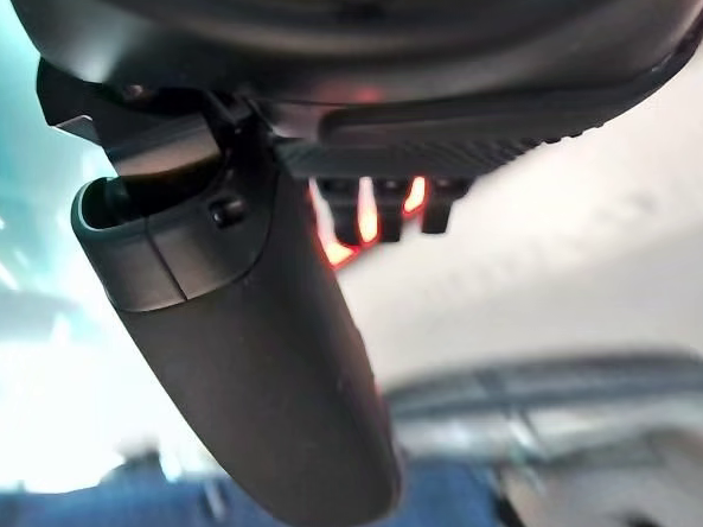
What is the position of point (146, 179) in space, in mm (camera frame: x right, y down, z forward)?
(-36, -14, 63)

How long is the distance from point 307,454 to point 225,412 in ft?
0.07

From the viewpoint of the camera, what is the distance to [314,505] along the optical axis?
82 mm

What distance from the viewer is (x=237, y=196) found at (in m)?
0.06

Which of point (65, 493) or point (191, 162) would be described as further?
point (65, 493)

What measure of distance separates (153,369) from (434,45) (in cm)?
7.5

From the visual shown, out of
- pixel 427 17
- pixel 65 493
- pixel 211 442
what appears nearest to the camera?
pixel 427 17

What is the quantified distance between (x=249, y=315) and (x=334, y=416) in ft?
0.09

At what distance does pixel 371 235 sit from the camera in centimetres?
21.7

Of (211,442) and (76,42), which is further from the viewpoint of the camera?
(211,442)

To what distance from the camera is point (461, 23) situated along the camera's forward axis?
5.2 cm

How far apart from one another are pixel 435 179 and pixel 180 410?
3.38 inches

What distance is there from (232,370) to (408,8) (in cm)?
6.7

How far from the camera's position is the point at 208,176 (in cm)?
6.3

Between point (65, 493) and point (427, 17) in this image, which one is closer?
point (427, 17)

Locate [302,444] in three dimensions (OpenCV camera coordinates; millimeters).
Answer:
(-11, 39, 76)

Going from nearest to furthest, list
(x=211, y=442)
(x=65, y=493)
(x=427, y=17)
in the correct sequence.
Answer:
(x=427, y=17) < (x=211, y=442) < (x=65, y=493)

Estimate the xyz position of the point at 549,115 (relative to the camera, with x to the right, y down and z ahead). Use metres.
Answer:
(0.035, -0.026, 0.066)

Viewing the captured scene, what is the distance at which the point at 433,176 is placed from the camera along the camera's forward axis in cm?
9.3

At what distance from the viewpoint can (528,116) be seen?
66mm

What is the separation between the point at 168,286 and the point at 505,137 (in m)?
0.07

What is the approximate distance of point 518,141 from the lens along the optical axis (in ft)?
0.24

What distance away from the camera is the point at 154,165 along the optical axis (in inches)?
2.43
